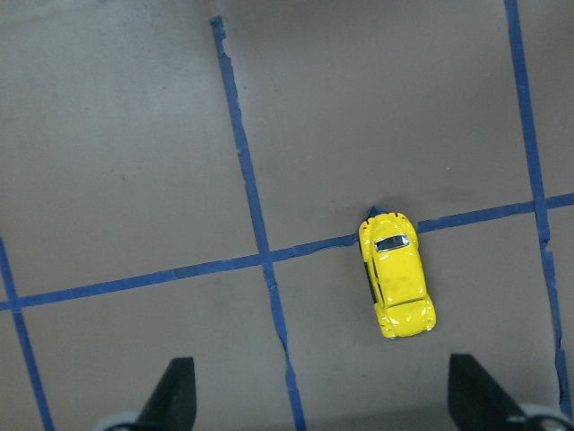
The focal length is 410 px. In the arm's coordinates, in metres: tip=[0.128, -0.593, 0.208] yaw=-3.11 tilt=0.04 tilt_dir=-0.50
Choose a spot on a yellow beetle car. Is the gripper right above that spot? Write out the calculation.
Yellow beetle car: at (405, 313)
Spot straight below the gripper: (312, 264)
Error right in the picture ≈ 0.076 m
Error up in the picture ≈ -0.035 m
Picture right, in the arm's axes = (cos(yaw), sin(yaw)) = (cos(-3.11), sin(-3.11)) = (-1.000, -0.032)
Picture up, in the arm's axes = (-sin(yaw), cos(yaw)) = (0.032, -1.000)
Move = error right × picture right + error up × picture up = 0.076 × (-1.000, -0.032) + (-0.035) × (0.032, -1.000) = (-0.077, 0.033) m
New position = tip + move = (0.128, -0.593) + (-0.077, 0.033) = (0.051, -0.560) m
Length of the move = √((-0.077)² + 0.033²) = 0.084 m
Lined up (within 0.02 m)? 0.084 ≥ 0.02, so no
